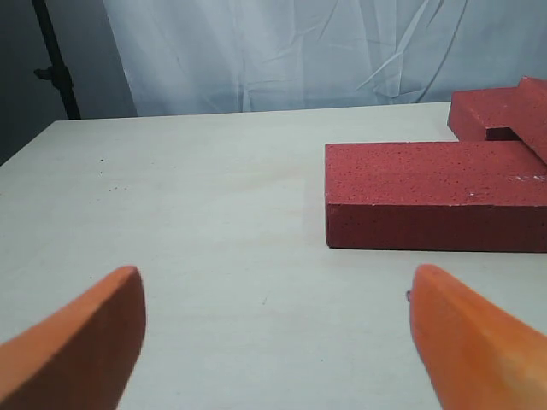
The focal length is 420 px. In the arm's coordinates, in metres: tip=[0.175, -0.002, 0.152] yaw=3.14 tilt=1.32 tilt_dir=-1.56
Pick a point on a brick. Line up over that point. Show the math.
Brick: pixel (432, 196)
Where the gripper would land: below the image
Error right in the image ≈ 0.137 m
Error up in the image ≈ 0.224 m
Image right, in the arm's axes = (cos(yaw), sin(yaw)) = (cos(3.14), sin(3.14)) = (-1.000, 0.002)
Image up, in the arm's axes = (-sin(yaw), cos(yaw)) = (-0.002, -1.000)
Move = error right × image right + error up × image up = 0.137 × (-1.000, 0.002) + 0.224 × (-0.002, -1.000) = (-0.137, -0.224) m
New position = tip + move = (0.175, -0.002) + (-0.137, -0.224) = (0.038, -0.226) m
Length of the move = √((-0.137)² + (-0.224)²) = 0.263 m
Lined up before moving (within 0.02 m)? 0.263 ≥ 0.02, so no
